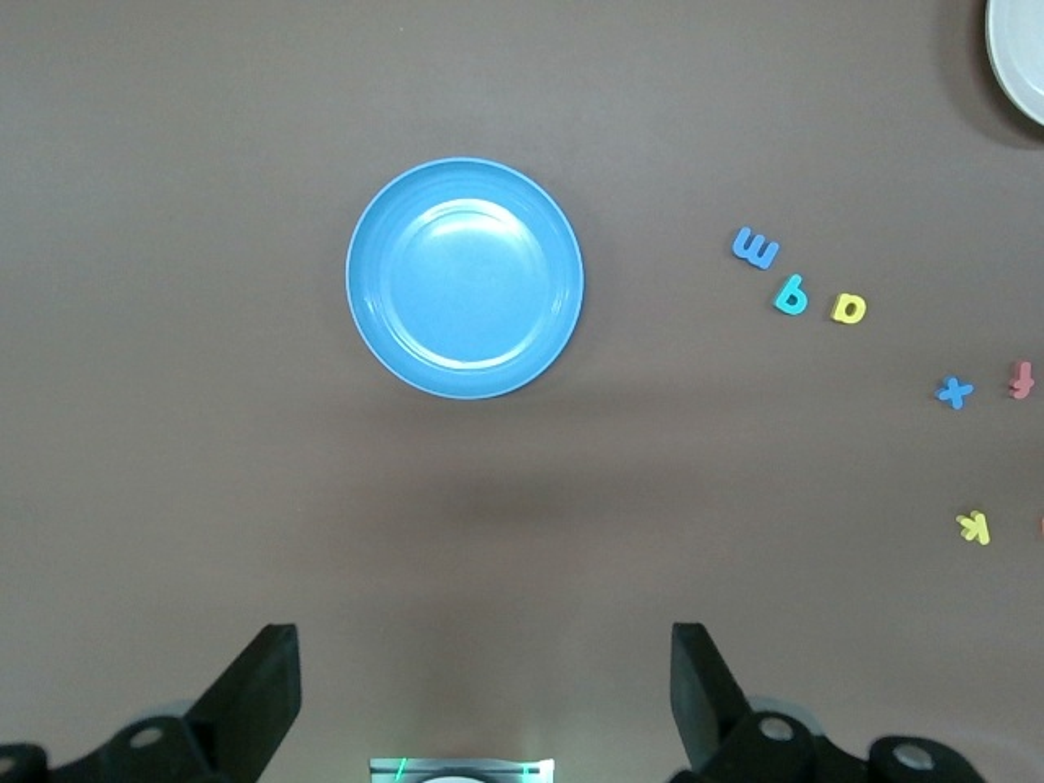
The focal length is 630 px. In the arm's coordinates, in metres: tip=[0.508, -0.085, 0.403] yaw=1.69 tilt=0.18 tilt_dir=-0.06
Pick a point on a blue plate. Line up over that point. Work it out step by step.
Blue plate: pixel (465, 268)
Where the gripper would land: (529, 350)
Gap right in the picture ≈ -0.053 m
Gap up in the picture ≈ 0.071 m
Picture right, in the arm's axes = (cos(yaw), sin(yaw)) = (cos(1.69), sin(1.69)) = (-0.119, 0.993)
Picture up, in the arm's axes = (-sin(yaw), cos(yaw)) = (-0.993, -0.119)
Move = gap right × picture right + gap up × picture up = -0.053 × (-0.119, 0.993) + 0.071 × (-0.993, -0.119) = (-0.064, -0.061) m
Target = tip + move = (0.508, -0.085) + (-0.064, -0.061) = (0.444, -0.146) m
Length of the move = √((-0.064)² + (-0.061)²) = 0.088 m
Lined up already (within 0.02 m)? 0.088 ≥ 0.02, so no
